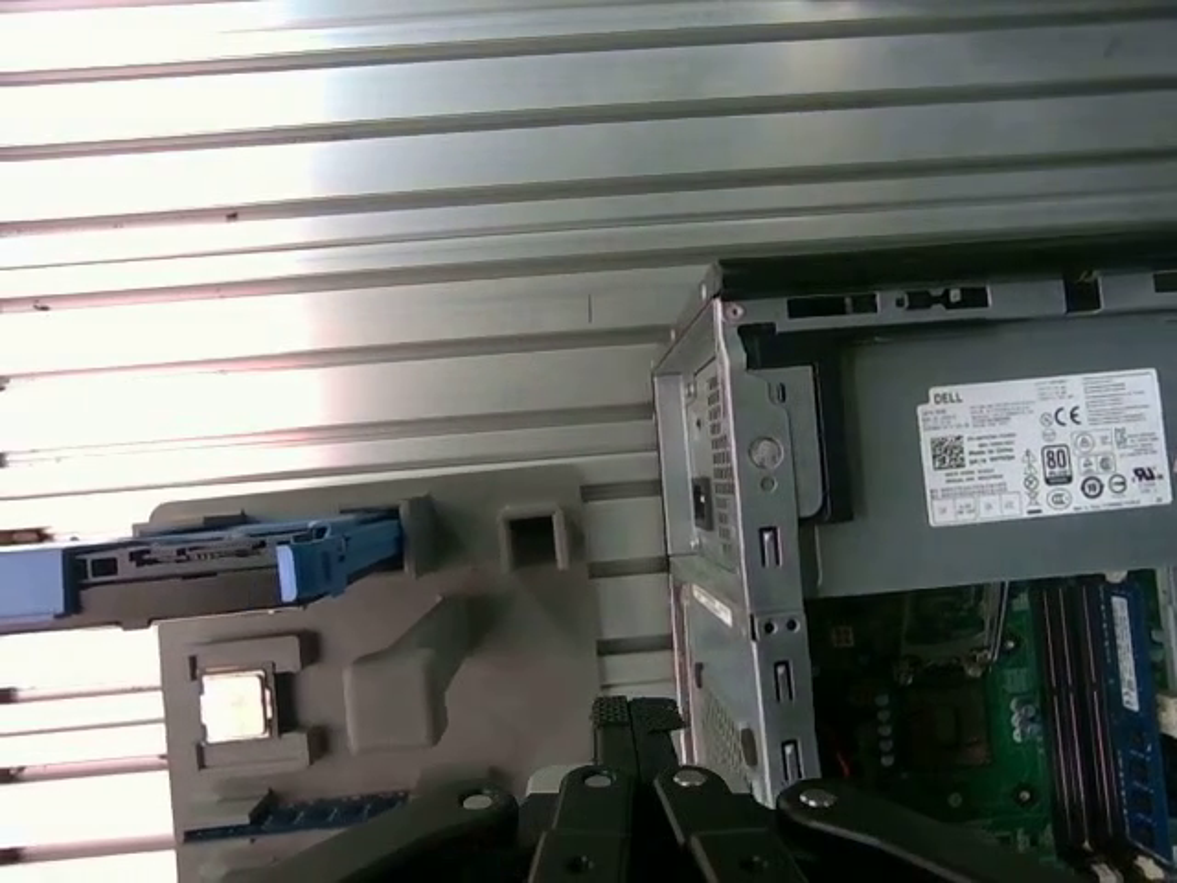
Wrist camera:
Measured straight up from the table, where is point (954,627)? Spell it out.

Three centimetres

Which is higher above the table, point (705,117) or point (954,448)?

Point (954,448)

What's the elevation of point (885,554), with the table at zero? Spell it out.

Sixteen centimetres

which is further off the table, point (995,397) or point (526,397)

Point (995,397)

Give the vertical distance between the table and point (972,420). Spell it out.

Sixteen centimetres

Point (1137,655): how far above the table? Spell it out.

Four centimetres

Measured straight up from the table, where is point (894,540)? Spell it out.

Sixteen centimetres

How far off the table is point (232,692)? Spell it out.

Two centimetres

